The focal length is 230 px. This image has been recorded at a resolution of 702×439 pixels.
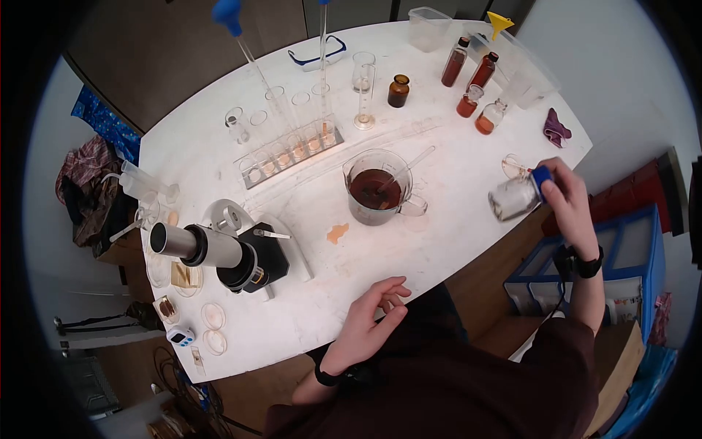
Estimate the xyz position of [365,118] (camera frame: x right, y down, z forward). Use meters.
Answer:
(-0.001, -0.207, 0.462)

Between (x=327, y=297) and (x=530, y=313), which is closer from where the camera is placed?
(x=327, y=297)

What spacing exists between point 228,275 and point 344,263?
214 mm

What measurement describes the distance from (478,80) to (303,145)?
45.5cm

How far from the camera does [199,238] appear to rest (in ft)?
0.517

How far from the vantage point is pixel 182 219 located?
0.400m

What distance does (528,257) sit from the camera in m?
1.151

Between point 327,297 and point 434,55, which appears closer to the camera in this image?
point 327,297

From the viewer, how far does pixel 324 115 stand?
1.248ft

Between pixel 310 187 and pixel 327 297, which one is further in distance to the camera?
pixel 310 187

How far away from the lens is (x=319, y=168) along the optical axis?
1.438 ft

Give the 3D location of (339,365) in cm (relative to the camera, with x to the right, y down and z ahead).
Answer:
(-4.2, 24.0, 29.4)

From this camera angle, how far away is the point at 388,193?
37.7 centimetres

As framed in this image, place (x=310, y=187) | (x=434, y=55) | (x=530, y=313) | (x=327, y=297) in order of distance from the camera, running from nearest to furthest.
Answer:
(x=327, y=297)
(x=310, y=187)
(x=434, y=55)
(x=530, y=313)

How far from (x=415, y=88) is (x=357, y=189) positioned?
35.5 centimetres

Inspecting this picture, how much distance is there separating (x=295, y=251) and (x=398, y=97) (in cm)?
40.1

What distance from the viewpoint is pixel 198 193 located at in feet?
1.370

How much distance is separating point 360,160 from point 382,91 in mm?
280

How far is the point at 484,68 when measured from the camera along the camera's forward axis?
414 millimetres

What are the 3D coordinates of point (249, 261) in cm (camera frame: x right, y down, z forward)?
(-13.4, 5.5, 23.1)

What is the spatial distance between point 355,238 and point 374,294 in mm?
128

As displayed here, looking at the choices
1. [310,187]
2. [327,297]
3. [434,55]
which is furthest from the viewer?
[434,55]

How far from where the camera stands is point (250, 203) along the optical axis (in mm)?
418
